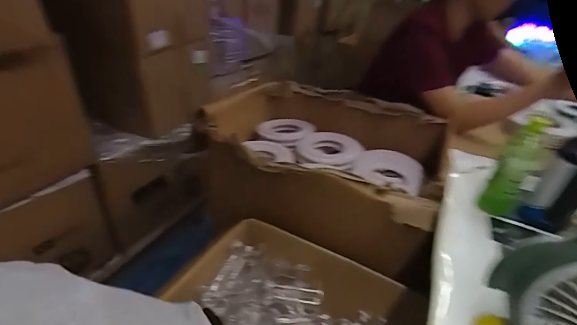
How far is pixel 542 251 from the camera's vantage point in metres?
0.36

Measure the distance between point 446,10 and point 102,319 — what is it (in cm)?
101.1

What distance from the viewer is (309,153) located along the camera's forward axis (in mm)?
1044

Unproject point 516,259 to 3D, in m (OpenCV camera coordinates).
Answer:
(0.272, 0.117, 0.376)

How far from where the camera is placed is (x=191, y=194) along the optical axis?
1.45 meters

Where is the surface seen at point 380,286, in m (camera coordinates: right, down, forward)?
(0.195, 0.264, 0.669)

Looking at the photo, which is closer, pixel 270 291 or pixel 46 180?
pixel 270 291

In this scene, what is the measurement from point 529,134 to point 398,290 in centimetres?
38.4

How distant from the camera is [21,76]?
714 mm

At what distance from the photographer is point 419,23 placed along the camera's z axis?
0.89 m

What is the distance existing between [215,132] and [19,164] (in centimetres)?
55.8

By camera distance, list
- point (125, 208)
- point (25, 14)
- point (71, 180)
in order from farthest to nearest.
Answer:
point (125, 208) > point (71, 180) > point (25, 14)

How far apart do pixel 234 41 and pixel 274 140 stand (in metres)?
0.76

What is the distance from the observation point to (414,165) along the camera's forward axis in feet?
3.05

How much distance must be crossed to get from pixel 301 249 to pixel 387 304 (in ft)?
0.71

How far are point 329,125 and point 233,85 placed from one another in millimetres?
821

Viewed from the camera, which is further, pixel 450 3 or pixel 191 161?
pixel 191 161

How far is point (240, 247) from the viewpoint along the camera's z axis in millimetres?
716

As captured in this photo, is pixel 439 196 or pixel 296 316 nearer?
pixel 439 196

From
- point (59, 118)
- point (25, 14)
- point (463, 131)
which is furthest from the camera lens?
point (463, 131)

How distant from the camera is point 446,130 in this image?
0.88m

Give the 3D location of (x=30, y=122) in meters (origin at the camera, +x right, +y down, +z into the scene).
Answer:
(-0.643, -0.101, 0.784)

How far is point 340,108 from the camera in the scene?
3.361ft
